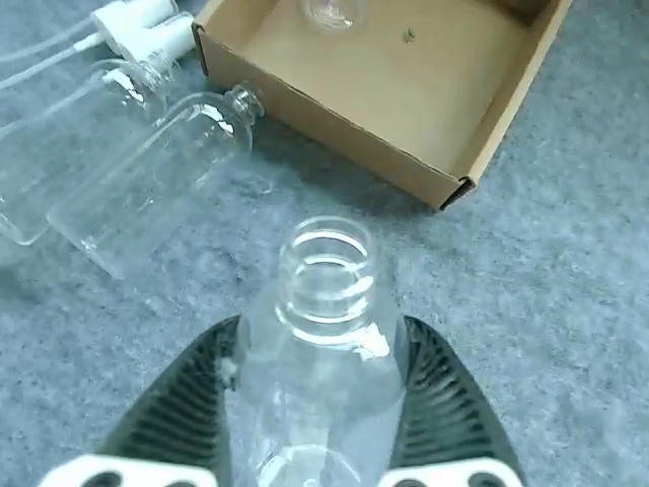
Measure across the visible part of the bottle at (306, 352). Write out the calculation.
Physical size ≈ 4.2 cm
Endpoints: (238, 352), (407, 352)
Apparent size = 407 − 238 = 169 px
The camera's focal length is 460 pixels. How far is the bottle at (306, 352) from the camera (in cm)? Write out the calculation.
Distance from the camera = focal length × physical size / apparent size = 460 × 4.2 / 169 = 11.4 cm
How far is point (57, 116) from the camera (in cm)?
23.5
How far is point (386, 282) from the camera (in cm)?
23.0
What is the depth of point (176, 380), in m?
0.10
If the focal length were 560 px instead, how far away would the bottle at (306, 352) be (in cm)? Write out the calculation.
Distance from the camera = focal length × physical size / apparent size = 560 × 4.2 / 169 = 13.9 cm
